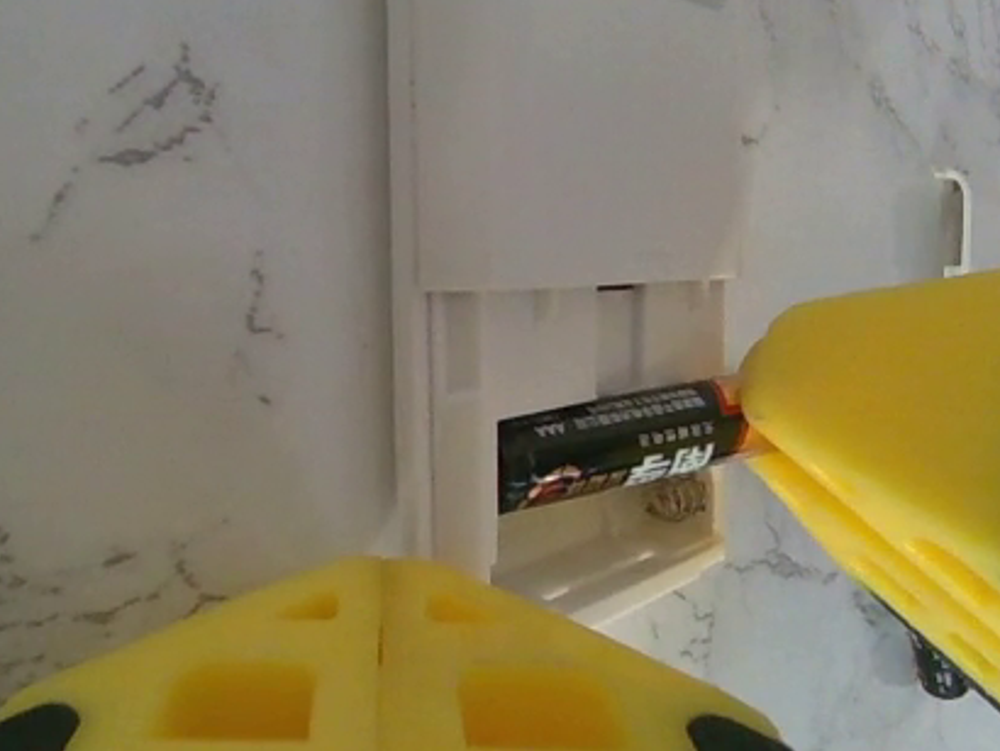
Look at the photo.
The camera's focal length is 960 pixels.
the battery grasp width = 0.4 inches
